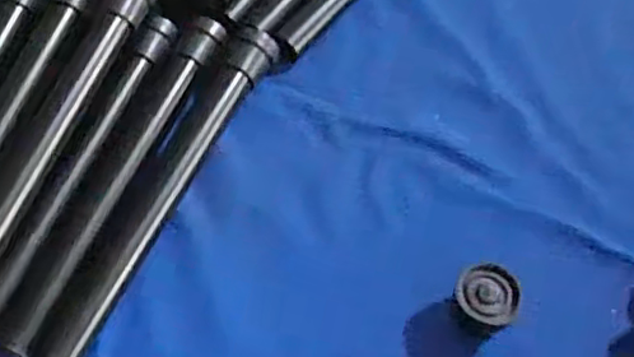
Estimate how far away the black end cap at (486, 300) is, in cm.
39.9
